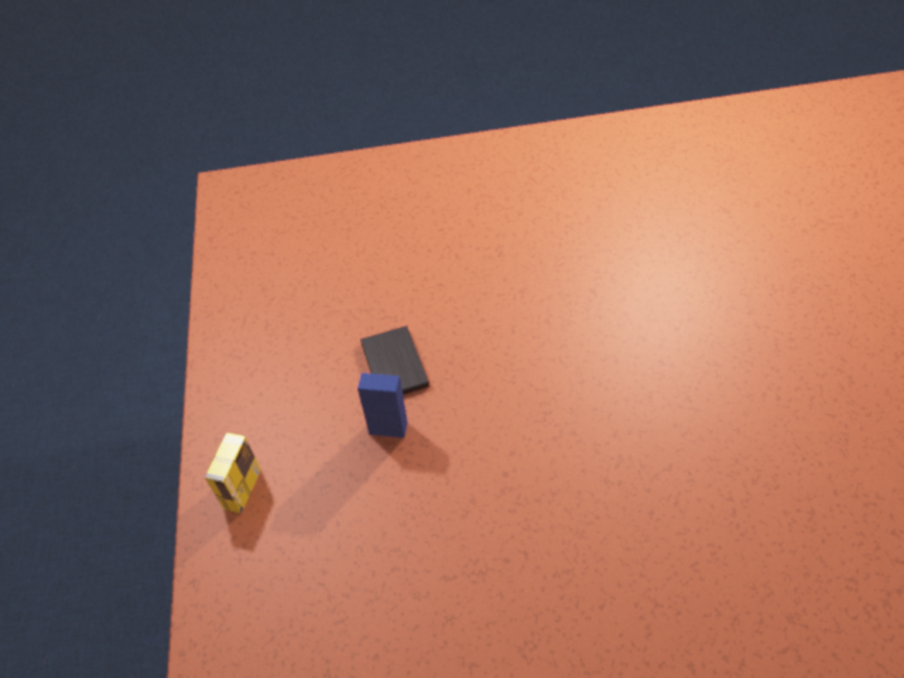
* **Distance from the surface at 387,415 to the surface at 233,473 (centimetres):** 15.7
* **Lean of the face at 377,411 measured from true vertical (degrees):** 0
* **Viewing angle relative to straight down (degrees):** 39
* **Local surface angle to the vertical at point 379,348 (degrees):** 90
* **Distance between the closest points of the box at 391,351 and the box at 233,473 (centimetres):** 14.1
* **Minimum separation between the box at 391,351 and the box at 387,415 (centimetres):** 2.2
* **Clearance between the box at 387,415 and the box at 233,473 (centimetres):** 11.4
